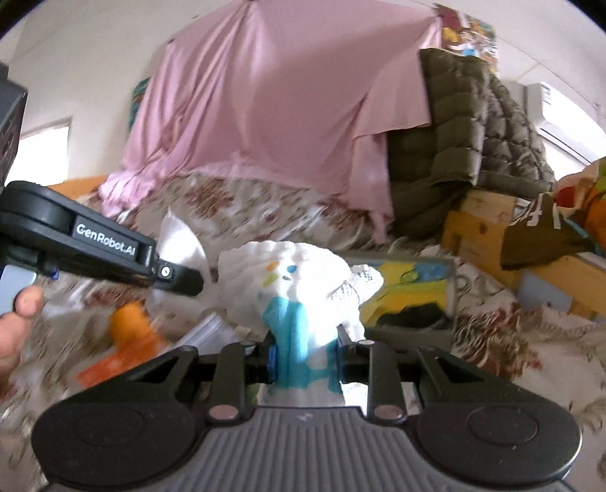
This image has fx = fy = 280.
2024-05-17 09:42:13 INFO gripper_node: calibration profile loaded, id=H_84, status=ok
(1) Based on this photo, what's the distance between the surface at column 169, row 154 and the surface at column 388, row 282? A rough figure will do.
Solution: Just about 96 cm.
(2) Measure the olive quilted jacket at column 466, row 144 to the pink sheet at column 265, row 114, straight line. A rough figure will do.
Solution: I get 76 cm.
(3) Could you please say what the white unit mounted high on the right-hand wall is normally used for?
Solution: Cooling the room's air.
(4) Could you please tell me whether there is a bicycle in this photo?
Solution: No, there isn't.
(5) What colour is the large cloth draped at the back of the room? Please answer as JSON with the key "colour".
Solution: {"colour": "pink"}
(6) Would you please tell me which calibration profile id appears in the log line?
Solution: The calibration profile id is H_84.
